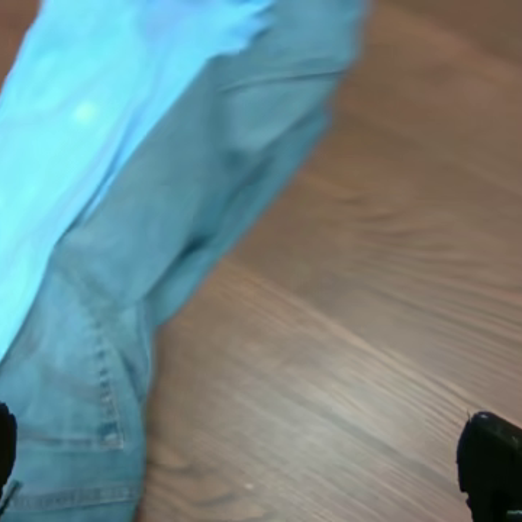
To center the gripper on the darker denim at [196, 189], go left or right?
left

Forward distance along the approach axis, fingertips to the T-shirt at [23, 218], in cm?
26.8 centimetres

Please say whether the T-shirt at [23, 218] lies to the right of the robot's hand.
no

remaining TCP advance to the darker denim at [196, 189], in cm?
26.8 centimetres

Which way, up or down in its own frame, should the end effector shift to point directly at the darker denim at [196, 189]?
down

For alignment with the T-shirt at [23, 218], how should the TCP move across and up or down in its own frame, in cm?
left by 16.7 centimetres, down by 5.6 centimetres

